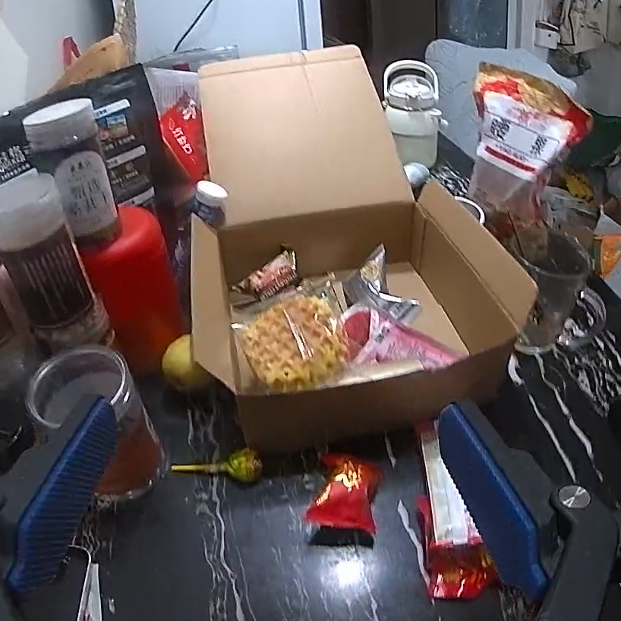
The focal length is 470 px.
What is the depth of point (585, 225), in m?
1.525
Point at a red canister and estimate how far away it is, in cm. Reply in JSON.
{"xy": [129, 270], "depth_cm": 38.7}
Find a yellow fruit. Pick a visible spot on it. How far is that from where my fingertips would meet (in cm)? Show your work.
Where the fingertips would meet: at (272, 393), depth ≈ 13.1 cm
Yellow fruit: at (184, 373), depth ≈ 40.8 cm
Forward = object depth - fingertip depth = 40.8 - 13.1 = 27.7 cm
Right of the fingertips ≈ -8.0 cm
Down from the fingertips ≈ 5.7 cm
Distance = √(forward² + right² + down²) = √(27.7² + (-8.0)² + 5.7²) = 29.4 cm
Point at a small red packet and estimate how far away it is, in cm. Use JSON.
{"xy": [344, 503], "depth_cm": 30.3}
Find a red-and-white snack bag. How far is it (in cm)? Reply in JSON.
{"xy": [530, 120], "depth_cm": 48.7}
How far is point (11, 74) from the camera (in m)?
0.523
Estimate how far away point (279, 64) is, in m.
0.590
